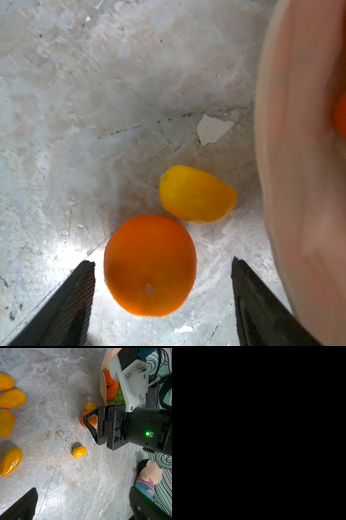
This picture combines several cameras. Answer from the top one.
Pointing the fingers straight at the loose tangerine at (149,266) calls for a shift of 0.4 cm to the left and 0.2 cm up.
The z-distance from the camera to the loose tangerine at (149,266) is 9.4 cm.
